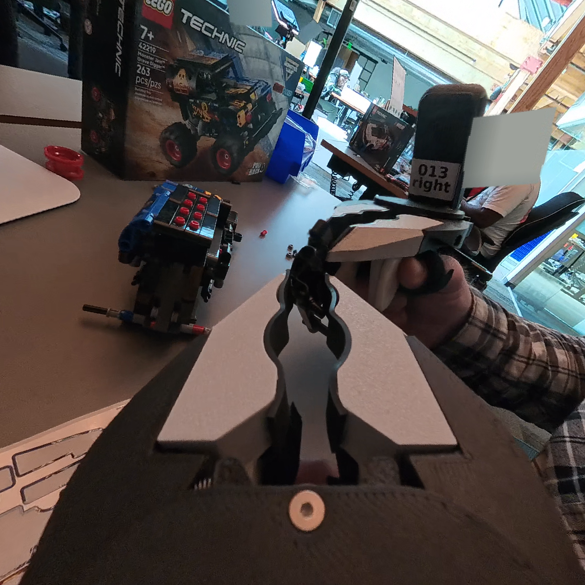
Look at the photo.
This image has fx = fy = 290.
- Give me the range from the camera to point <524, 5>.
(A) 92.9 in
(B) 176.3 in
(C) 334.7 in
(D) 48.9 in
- B
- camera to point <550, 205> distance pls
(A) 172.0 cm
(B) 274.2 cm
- A
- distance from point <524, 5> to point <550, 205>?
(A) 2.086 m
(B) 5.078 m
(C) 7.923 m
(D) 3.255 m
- B
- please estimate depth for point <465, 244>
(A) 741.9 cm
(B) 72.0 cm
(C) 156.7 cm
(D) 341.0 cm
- C
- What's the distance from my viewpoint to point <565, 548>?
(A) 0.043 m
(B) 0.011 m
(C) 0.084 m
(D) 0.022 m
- A
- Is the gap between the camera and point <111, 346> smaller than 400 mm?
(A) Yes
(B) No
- A
